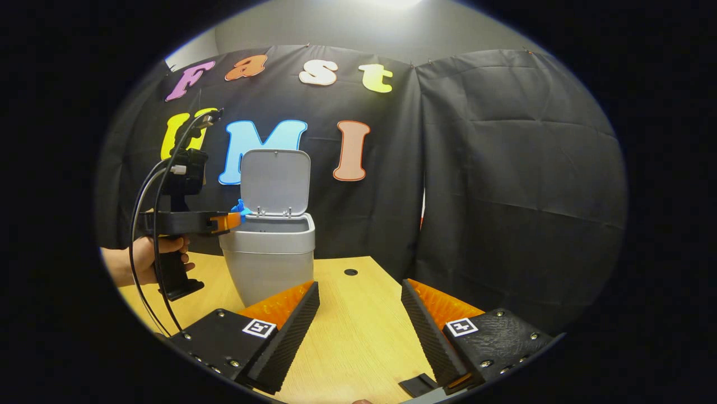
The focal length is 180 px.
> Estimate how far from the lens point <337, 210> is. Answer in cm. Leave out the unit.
80.2
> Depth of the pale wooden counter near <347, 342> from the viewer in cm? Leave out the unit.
28.6
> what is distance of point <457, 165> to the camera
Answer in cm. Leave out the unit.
64.9
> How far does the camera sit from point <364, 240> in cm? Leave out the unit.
89.1
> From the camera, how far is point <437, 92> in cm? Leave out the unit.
67.0
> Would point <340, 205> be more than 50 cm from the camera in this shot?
Yes.
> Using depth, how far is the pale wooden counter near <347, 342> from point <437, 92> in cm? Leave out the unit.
115.0
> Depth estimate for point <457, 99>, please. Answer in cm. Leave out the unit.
58.4
